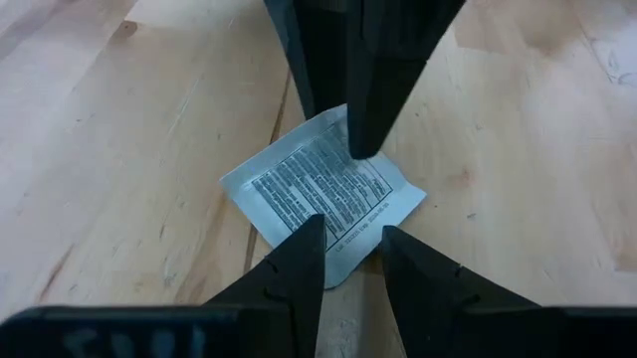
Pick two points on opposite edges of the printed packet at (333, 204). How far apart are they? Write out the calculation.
True size: about 4.7 cm
Opposite edges: (276, 141), (373, 248)
Size in pixels = sqrt((373 - 276)^2 + (248 - 141)^2) = 144 px
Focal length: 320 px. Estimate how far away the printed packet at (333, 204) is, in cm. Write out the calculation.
Distance from the camera = focal length * true size / size in pixels = 320 * 4.7 / 144 = 10.4 cm
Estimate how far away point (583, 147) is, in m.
0.133
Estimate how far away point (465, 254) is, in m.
0.102
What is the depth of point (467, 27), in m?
0.168
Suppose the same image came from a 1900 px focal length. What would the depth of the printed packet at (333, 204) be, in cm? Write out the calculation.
Distance from the camera = focal length * true size / size in pixels = 1900 * 4.7 / 144 = 62.0 cm
